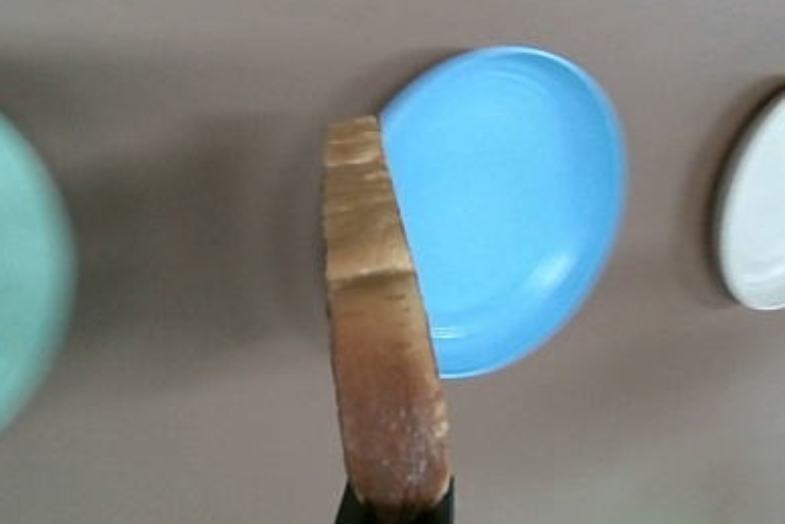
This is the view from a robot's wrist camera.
> If the slice stays put, which way does the bare blue plate located at (512, 203) go to reach it, right or left?
left
> With the slice as the destination, does the bare blue plate located at (512, 203) travel closer to the camera or farther from the camera?
closer
> Does the slice stay within the width that fits between gripper fingers opened to 4 centimetres?
Yes
> Relative to where the slice is in the frame, is the bare blue plate located at (512, 203) up or down?
up
